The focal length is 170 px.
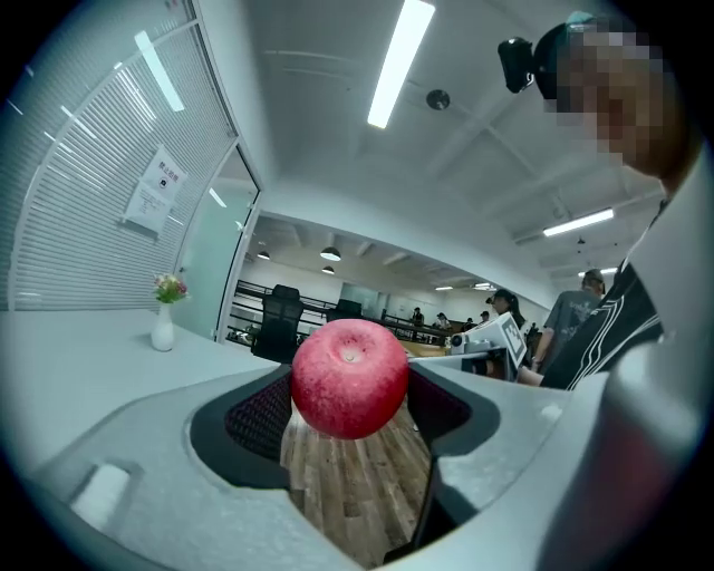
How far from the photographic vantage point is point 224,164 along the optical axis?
3.884 ft

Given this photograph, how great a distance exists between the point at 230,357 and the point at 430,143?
3.364 m

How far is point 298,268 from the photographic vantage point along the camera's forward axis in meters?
4.723

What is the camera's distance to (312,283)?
477.8 centimetres

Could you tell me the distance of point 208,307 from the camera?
1.572m

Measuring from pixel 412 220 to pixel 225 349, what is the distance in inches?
113.63

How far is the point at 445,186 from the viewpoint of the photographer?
280.9 centimetres

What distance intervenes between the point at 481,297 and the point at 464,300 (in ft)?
2.411

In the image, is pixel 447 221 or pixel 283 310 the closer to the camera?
pixel 283 310

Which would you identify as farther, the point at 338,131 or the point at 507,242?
the point at 507,242

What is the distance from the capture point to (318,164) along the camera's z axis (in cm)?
240.0

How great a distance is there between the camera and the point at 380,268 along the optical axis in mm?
5013

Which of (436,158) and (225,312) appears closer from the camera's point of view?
(225,312)

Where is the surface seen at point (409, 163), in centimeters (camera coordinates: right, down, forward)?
(95.9, -211.7, 251.4)

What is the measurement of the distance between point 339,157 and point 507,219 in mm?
3864

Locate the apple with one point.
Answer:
[348,378]

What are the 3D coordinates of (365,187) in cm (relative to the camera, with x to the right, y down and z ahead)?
(16.2, -156.3, 252.5)

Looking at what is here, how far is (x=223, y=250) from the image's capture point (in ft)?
5.490
